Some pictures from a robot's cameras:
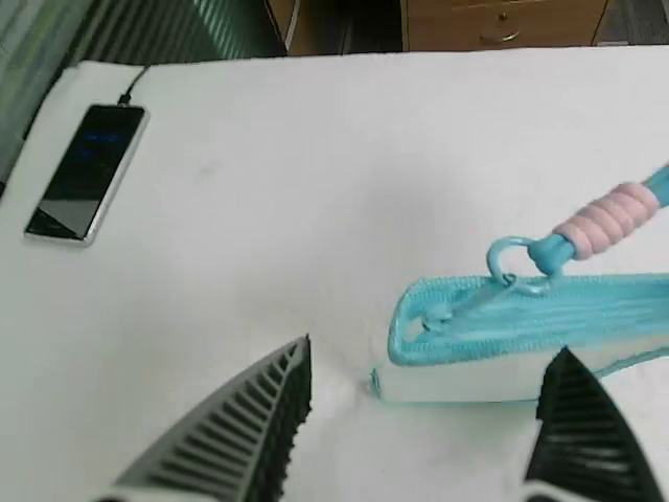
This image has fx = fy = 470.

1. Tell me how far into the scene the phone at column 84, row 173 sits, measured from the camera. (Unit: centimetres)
42.9
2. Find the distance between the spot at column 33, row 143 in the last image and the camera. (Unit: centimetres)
44.9
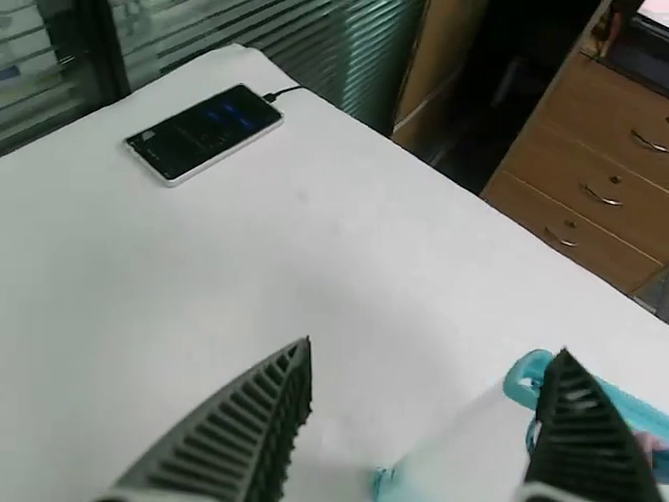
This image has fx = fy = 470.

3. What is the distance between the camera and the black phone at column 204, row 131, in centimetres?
45.1
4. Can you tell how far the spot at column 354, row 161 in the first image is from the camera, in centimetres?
39.8
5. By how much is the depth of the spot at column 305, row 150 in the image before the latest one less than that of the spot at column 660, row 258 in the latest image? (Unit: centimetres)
67.4
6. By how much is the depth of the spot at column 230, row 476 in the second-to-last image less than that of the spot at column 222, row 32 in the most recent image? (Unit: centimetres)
46.9
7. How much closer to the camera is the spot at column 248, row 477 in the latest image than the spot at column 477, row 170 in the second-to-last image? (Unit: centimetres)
29.3
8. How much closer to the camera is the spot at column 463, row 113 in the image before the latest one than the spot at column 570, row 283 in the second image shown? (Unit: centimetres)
6.9
